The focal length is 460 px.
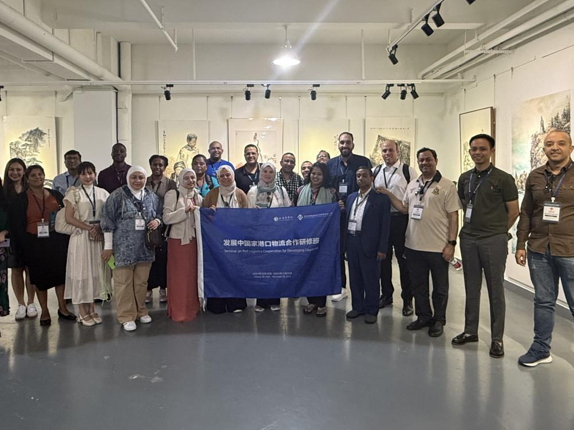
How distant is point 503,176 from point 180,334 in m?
3.13

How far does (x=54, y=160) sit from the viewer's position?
26.7ft

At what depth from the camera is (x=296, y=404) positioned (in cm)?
308

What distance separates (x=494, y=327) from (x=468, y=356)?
0.32 meters

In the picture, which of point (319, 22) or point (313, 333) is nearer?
point (313, 333)

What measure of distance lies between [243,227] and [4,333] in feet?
8.25

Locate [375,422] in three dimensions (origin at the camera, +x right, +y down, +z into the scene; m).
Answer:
(0.54, 1.28, 2.89)

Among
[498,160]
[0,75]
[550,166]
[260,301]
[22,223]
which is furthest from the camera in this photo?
[0,75]

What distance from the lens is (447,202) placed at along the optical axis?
4165mm

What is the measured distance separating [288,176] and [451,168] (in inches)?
165

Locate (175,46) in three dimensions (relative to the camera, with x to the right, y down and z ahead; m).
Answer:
(-1.58, -2.38, 6.44)

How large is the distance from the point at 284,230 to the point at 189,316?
1315 mm

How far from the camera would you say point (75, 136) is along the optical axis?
25.3 ft

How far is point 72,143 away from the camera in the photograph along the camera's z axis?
27.1 ft

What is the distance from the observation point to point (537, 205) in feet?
11.4

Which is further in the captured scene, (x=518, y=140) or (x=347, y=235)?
(x=518, y=140)

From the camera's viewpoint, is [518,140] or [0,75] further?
[0,75]

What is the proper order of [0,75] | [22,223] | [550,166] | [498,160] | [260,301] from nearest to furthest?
[550,166] < [22,223] < [260,301] < [498,160] < [0,75]

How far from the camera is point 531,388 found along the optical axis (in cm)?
334

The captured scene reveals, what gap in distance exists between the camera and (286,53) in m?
6.79

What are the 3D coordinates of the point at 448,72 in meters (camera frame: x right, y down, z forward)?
(2.60, -2.31, 7.60)

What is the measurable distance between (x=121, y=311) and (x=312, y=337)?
1.86 meters

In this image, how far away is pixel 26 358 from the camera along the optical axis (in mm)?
3733
